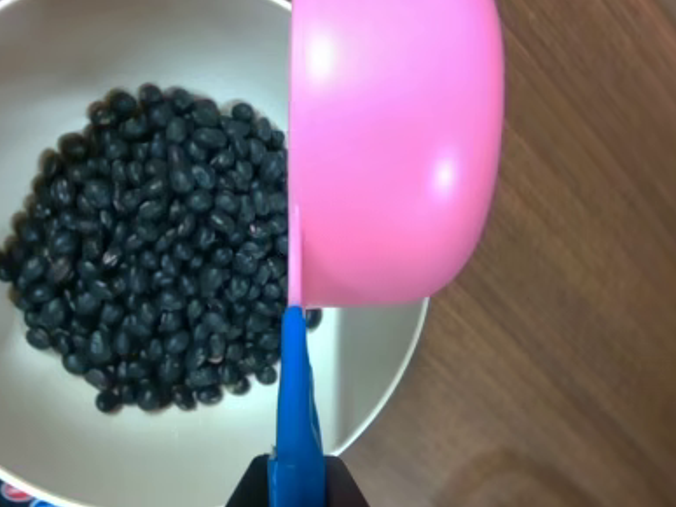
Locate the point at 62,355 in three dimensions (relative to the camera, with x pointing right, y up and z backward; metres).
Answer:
(-0.103, -0.038, -0.204)

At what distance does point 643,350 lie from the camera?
369 millimetres

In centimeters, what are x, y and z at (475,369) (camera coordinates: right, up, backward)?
(7.8, -6.6, -32.5)

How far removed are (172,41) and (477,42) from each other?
0.452ft

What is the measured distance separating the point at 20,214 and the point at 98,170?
0.033 meters

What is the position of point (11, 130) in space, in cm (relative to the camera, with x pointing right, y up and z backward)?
(-11.3, 4.3, -18.9)

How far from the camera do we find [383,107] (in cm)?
9.3

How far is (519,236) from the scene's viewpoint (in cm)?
33.8

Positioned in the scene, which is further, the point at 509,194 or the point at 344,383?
the point at 509,194

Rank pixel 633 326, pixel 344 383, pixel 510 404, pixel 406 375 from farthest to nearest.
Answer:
pixel 633 326, pixel 510 404, pixel 406 375, pixel 344 383

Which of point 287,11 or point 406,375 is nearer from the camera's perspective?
point 287,11

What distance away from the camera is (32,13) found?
16.0cm

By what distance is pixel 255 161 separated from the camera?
0.744 ft

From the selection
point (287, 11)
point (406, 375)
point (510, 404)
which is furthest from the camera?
point (510, 404)

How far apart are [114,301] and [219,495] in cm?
8.2

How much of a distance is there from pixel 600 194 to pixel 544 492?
0.601 feet

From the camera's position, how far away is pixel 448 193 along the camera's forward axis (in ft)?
0.320

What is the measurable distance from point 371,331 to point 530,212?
0.170 m

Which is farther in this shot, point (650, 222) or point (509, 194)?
point (650, 222)

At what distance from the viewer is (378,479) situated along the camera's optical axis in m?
0.302

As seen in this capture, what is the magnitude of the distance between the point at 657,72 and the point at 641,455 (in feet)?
0.803

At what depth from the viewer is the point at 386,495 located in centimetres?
30.4

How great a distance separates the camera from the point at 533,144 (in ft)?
1.127
